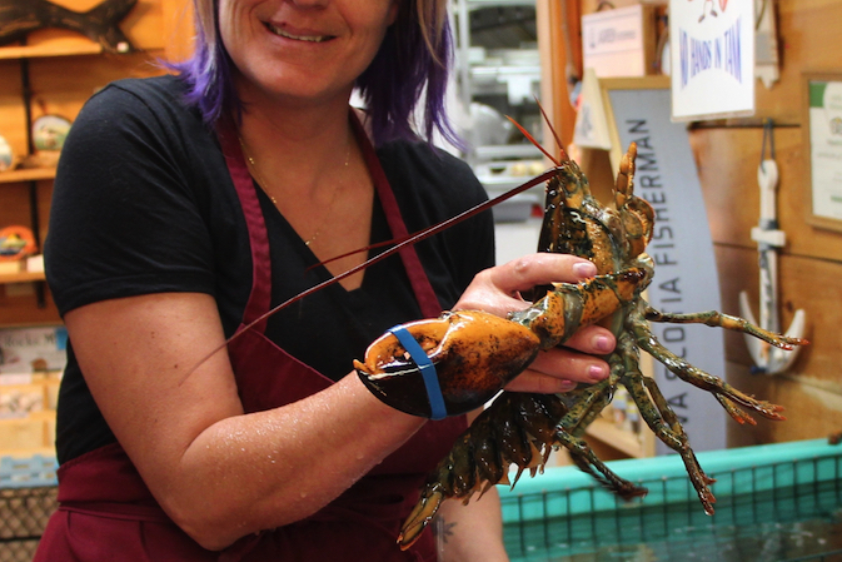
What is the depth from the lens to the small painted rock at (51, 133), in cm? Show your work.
Edge pixels: (31, 129), (70, 129)
Real size parallel to the image plane ≈ 12.0 cm
Apparent size = 70 - 31 = 39 px
Focal length ≈ 1130 px
Distance = focal length · real size / apparent size = 1130 · 12.0 / 39 = 347.7 cm
